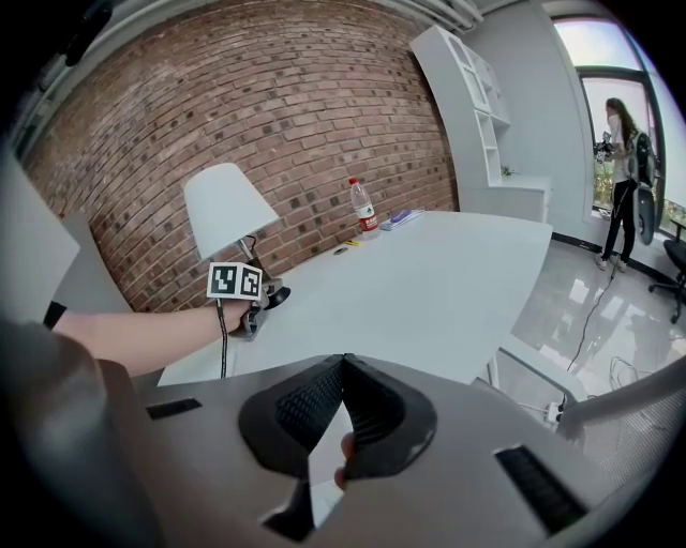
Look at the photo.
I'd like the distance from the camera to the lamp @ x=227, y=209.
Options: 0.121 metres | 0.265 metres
0.265 metres

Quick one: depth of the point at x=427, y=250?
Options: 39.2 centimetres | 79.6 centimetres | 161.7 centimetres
39.2 centimetres

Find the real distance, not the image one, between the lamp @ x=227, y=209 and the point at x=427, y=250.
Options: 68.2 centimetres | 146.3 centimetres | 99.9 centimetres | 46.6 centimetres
46.6 centimetres

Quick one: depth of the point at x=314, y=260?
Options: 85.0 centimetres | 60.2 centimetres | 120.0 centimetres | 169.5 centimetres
60.2 centimetres

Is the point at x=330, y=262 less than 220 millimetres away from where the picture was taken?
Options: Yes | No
No

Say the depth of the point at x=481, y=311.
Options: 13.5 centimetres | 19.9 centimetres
19.9 centimetres

